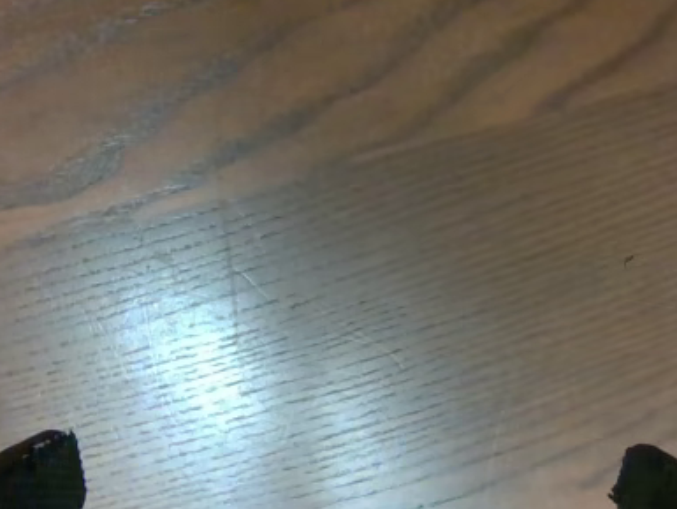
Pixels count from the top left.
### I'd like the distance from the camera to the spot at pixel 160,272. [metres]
About 0.21 m.

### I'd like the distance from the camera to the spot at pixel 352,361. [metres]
About 0.23 m.

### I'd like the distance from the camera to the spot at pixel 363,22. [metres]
About 0.18 m.

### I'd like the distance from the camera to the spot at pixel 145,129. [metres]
About 0.19 m.

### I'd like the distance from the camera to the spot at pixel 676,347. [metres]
About 0.24 m.

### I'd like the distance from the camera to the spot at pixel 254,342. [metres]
About 0.22 m.

